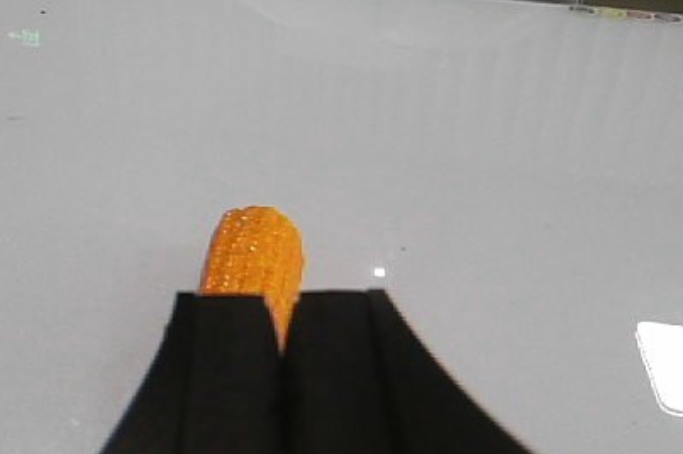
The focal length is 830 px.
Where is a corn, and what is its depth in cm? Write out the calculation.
Pixel: (253, 254)
Edge pixels: (207, 258), (299, 283)
Span in the image = √((299 − 207)² + (283 − 258)²) = 95 px
True span ≈ 4.2 cm
Distance = focal length × true span ÷ span in the image = 830 × 4.2 ÷ 95 = 36.7 cm
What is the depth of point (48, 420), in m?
0.331
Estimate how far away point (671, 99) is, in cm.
66.5
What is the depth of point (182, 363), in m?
0.096
